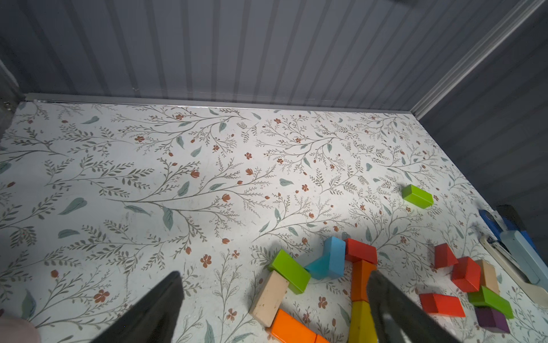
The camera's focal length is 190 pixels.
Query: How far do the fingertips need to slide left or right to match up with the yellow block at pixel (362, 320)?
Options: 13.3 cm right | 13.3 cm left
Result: 13.3 cm right
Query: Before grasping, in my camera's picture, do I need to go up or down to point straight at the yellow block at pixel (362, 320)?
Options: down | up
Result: down
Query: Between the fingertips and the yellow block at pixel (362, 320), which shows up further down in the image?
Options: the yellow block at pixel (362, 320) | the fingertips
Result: the yellow block at pixel (362, 320)
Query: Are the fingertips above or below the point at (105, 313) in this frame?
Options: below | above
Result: above
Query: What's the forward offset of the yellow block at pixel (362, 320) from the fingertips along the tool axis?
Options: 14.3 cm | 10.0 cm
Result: 10.0 cm
